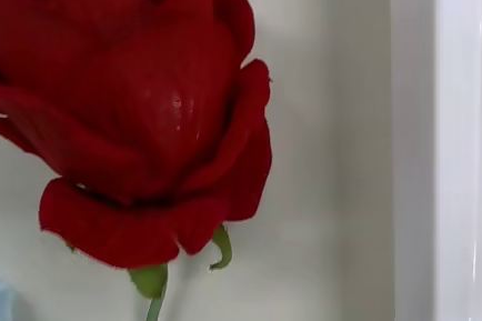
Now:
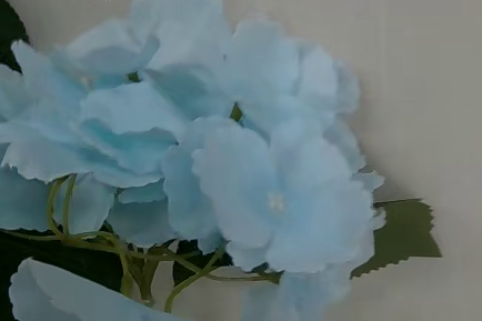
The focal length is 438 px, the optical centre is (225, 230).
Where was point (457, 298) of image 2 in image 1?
out of view
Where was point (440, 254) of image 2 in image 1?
out of view
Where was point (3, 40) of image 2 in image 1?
out of view
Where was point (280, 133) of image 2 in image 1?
out of view
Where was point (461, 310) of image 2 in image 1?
out of view
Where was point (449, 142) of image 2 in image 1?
out of view
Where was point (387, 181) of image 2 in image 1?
out of view
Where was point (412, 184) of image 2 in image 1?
out of view
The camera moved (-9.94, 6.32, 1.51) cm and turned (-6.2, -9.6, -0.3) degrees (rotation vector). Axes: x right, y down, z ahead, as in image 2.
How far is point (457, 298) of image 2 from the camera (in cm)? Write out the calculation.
Same point in image 1: out of view, so can't triangulate
Estimated depth ≈ 18.3 cm
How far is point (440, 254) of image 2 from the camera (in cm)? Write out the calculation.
Same point in image 1: out of view, so can't triangulate
Estimated depth ≈ 17.9 cm
